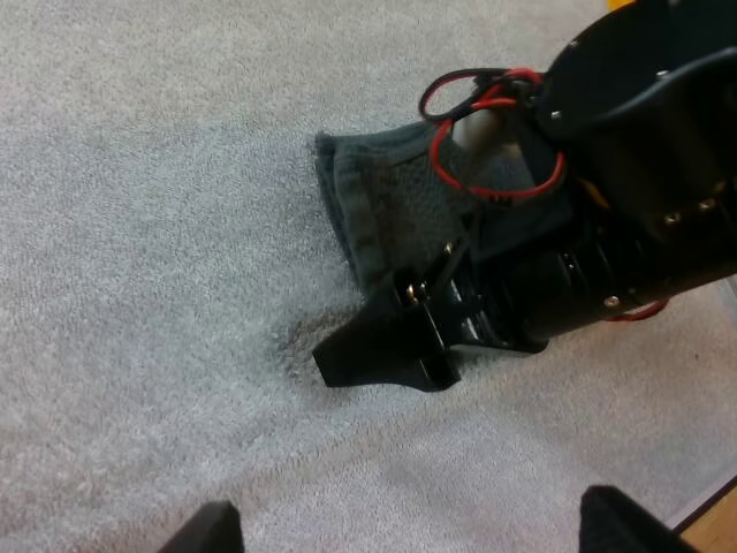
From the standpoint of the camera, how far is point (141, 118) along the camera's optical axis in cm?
39.1

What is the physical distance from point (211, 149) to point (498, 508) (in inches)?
10.48

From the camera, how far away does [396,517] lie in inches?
15.08

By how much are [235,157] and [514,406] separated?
0.226 meters

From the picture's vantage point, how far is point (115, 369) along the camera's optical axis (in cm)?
34.6

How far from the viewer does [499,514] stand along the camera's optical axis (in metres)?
0.410

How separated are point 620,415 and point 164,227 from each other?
0.314m

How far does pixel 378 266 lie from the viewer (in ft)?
1.370

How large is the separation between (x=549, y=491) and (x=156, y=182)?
0.293 m

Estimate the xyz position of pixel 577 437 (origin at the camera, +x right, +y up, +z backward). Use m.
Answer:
(0.124, -0.095, -0.451)

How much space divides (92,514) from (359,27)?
0.342m

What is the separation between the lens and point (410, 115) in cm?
47.5

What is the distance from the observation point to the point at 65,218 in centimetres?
35.8

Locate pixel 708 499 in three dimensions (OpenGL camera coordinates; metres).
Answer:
(0.222, -0.144, -0.483)

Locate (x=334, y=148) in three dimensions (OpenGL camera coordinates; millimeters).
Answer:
(-31, 88, -438)

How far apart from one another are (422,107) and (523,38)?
5.39 inches

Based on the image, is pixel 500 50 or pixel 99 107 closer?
pixel 99 107

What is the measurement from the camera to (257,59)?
436mm

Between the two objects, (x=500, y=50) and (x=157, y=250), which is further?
(x=500, y=50)

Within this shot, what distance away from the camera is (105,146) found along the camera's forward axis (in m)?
0.378
